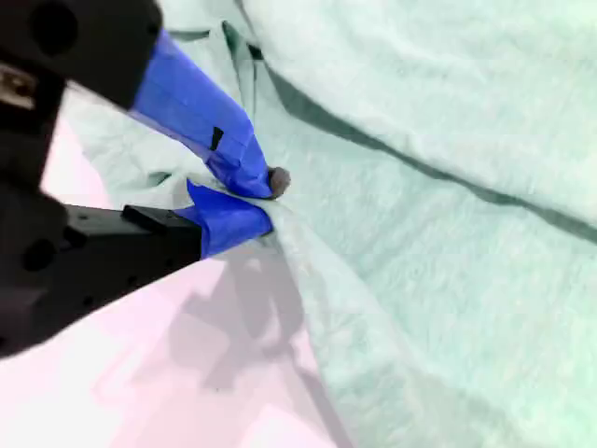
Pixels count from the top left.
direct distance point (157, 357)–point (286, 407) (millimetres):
70
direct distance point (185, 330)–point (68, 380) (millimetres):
73
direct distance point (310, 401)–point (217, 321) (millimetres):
56
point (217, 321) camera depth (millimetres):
178
